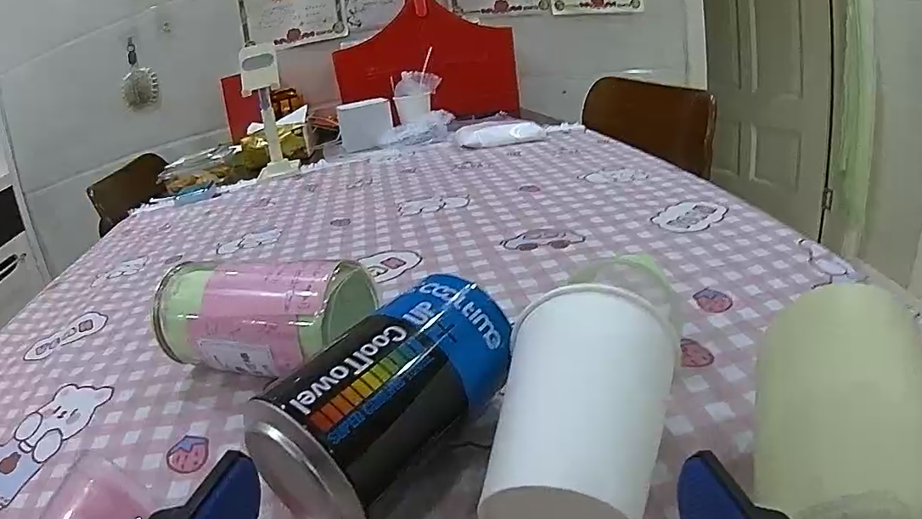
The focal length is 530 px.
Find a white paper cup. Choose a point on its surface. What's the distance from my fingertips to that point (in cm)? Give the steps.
Where the fingertips would meet: at (470, 456), depth ≈ 12.9 cm
White paper cup: at (581, 427), depth ≈ 15.7 cm
Forward = object depth - fingertip depth = 15.7 - 12.9 = 2.8 cm
Right of the fingertips ≈ 3.4 cm
Down from the fingertips ≈ -0.1 cm
Straight-line distance = sqrt(forward^2 + right^2 + down^2) = sqrt(2.8^2 + 3.4^2 + (-0.1)^2) = 4.4 cm
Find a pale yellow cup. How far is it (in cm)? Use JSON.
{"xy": [852, 427], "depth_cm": 11.9}
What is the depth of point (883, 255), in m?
1.692
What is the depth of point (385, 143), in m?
0.904
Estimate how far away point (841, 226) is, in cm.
182.7
